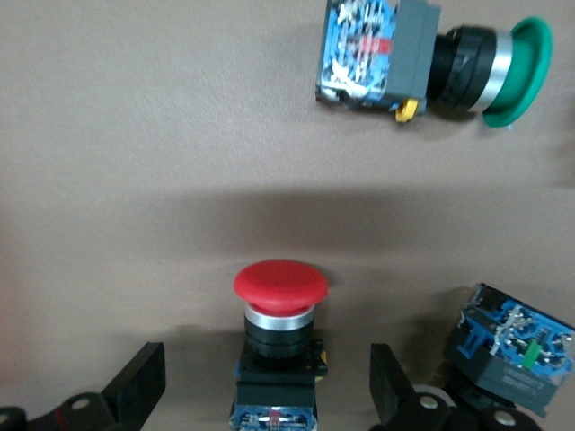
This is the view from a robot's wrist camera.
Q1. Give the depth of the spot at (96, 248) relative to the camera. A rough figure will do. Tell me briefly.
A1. In camera coordinates, the spot at (96, 248) has a depth of 0.16 m.

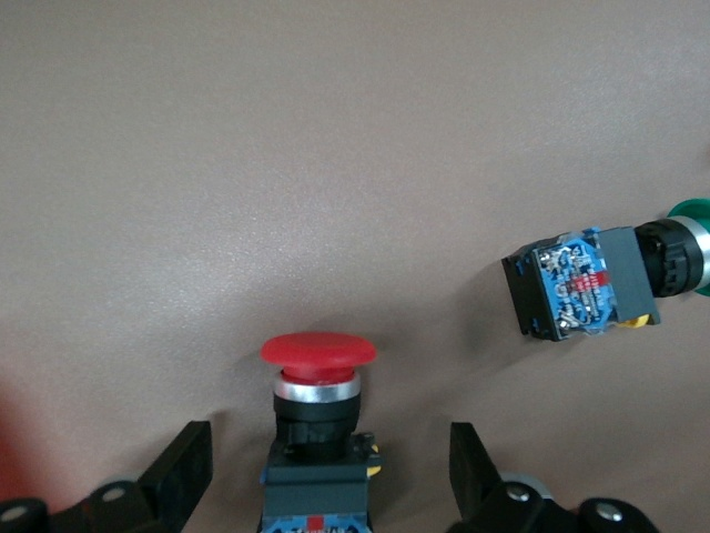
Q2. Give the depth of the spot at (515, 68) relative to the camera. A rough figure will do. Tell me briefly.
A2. In camera coordinates, the spot at (515, 68) has a depth of 0.19 m.

